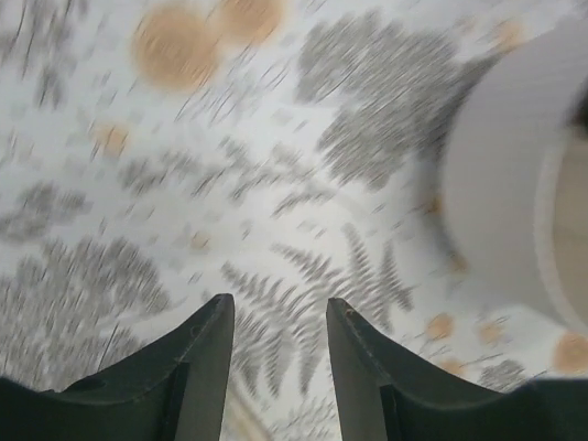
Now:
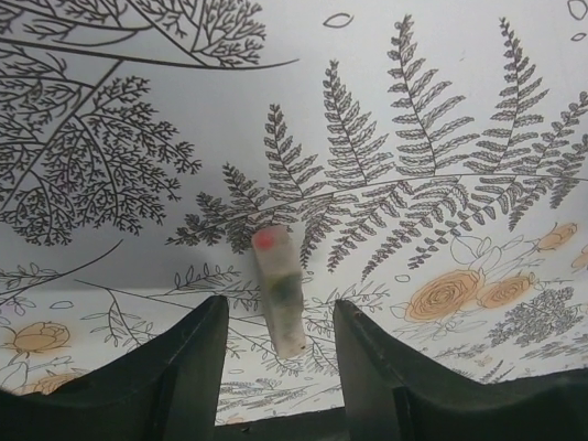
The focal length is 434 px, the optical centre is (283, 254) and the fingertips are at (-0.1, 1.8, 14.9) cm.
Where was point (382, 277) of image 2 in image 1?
[318, 392]
